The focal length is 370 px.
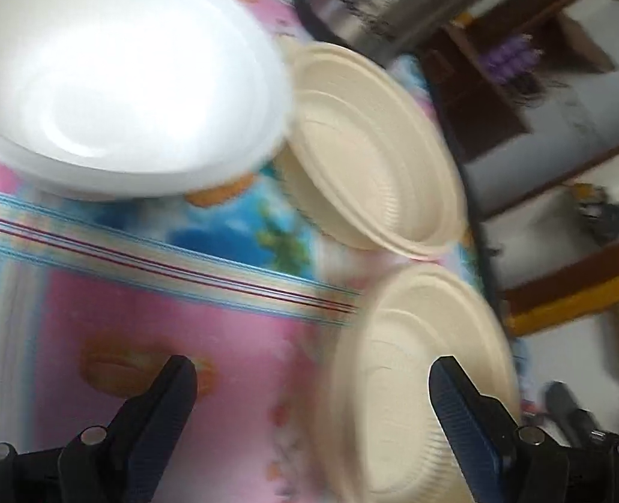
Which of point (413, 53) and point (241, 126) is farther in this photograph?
point (413, 53)

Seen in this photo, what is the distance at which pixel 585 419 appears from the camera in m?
0.12

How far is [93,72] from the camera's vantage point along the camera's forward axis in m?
0.14

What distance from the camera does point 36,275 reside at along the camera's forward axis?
10.3 centimetres

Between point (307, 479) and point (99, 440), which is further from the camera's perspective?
point (307, 479)

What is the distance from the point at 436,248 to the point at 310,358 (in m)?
0.09

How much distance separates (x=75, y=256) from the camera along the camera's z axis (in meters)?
0.12

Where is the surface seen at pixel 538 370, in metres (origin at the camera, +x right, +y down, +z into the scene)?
(0.770, 0.393, 1.025)

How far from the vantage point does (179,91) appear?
0.510ft

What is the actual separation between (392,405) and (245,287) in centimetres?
10.0

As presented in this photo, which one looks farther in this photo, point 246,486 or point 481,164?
point 481,164

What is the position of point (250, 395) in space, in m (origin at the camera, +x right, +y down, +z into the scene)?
(-0.024, 0.057, 0.139)

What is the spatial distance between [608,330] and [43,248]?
4.252 ft

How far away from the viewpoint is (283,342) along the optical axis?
0.522 feet

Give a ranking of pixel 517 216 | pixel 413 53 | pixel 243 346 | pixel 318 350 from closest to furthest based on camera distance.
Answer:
pixel 243 346 → pixel 318 350 → pixel 413 53 → pixel 517 216

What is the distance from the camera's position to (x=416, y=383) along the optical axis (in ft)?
0.65

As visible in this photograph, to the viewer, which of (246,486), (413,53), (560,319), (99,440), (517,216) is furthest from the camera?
(517,216)

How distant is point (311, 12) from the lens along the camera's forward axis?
0.28 meters

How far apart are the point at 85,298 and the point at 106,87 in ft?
0.33

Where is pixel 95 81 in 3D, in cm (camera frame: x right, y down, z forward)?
(-10.1, -8.1, 14.1)

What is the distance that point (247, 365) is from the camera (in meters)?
0.14

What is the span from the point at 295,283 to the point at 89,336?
97mm

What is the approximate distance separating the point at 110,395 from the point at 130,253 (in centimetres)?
5.4
